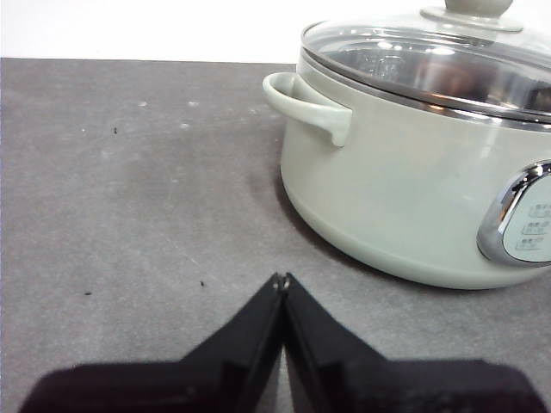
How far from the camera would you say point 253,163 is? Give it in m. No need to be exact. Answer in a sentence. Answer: Along the camera's viewing axis, point 253,163 is 0.41m out.
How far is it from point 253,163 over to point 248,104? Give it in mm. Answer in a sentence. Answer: Point 253,163 and point 248,104 sit about 165mm from each other.
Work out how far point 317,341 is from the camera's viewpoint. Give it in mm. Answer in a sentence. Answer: The distance from the camera to point 317,341 is 86mm.
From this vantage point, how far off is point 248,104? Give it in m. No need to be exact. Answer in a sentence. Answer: The camera is separated from point 248,104 by 0.54m.
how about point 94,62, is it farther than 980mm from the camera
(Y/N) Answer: N
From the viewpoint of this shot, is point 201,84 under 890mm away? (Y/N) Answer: Y
